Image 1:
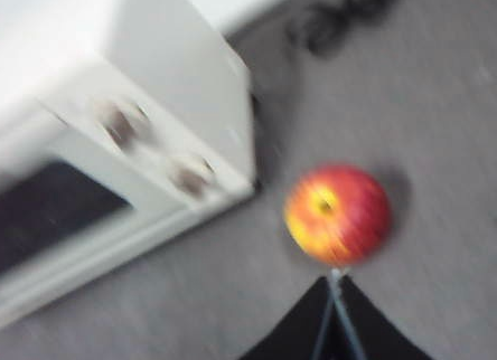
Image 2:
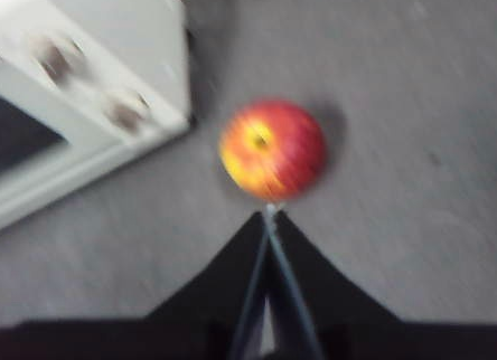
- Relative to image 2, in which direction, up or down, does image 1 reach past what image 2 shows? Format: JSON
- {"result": "up"}
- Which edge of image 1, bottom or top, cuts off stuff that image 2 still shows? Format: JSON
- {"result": "bottom"}
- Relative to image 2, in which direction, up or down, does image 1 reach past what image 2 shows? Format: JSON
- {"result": "up"}
